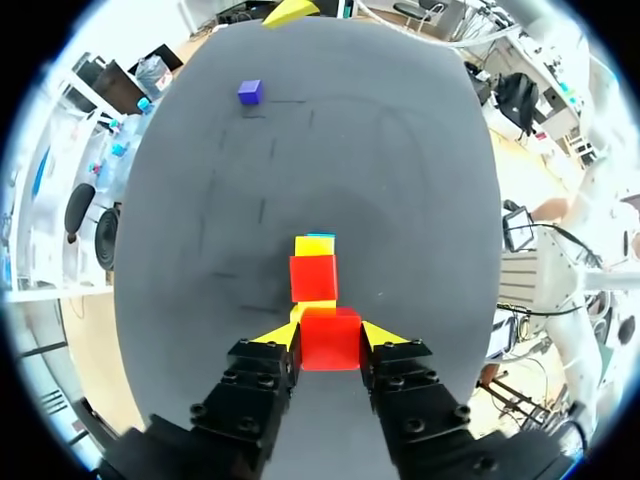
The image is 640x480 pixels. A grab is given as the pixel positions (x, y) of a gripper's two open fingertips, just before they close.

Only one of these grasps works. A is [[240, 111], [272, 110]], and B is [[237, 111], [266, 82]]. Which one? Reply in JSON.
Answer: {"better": "B", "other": "misses"}

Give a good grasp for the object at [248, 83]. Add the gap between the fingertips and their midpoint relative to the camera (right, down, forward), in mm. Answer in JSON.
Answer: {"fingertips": [[237, 97], [267, 94]], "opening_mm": 53, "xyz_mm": [-123, -237, 258]}

